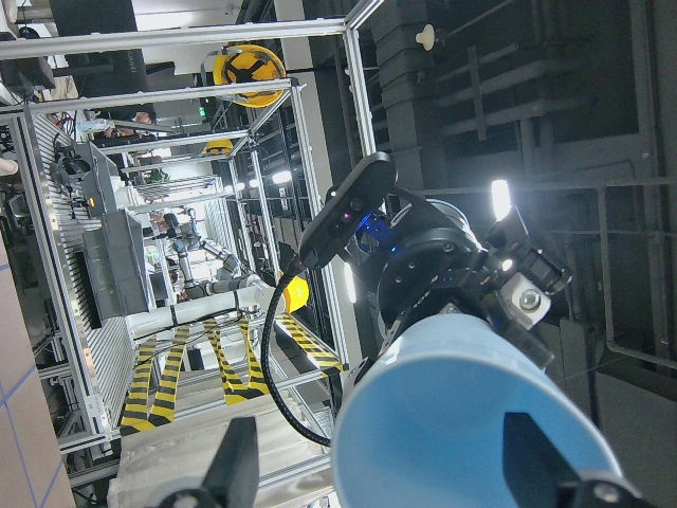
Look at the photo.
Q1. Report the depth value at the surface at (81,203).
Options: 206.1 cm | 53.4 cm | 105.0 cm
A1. 206.1 cm

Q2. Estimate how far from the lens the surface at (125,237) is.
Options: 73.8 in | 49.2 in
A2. 73.8 in

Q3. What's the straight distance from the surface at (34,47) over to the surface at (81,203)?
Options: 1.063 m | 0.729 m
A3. 1.063 m

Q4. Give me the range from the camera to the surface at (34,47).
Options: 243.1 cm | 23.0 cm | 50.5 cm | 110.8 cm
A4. 110.8 cm

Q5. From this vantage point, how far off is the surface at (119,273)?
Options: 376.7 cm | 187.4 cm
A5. 187.4 cm

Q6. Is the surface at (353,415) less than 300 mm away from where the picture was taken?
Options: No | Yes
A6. Yes

